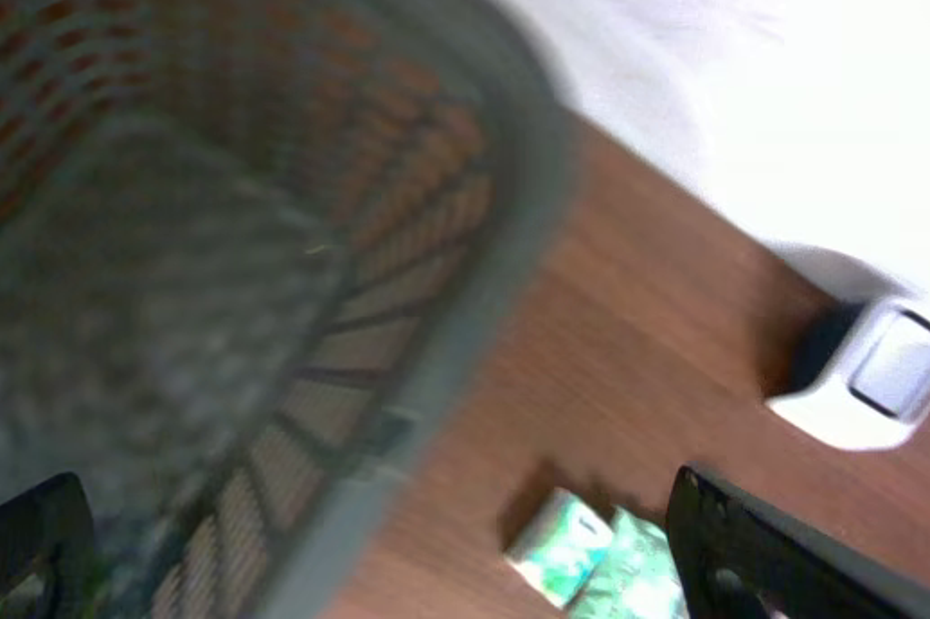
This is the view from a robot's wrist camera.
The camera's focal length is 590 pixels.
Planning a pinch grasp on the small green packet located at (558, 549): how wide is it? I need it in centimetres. The small green packet located at (558, 549): about 5.8 cm.
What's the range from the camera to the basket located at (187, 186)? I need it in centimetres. Close to 43.6 cm.
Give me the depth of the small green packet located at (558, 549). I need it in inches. It's 17.8 in away.
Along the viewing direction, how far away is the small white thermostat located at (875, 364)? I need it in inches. Depth: 19.6 in.
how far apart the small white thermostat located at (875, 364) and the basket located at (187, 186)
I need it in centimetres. The distance is about 59.0 cm.
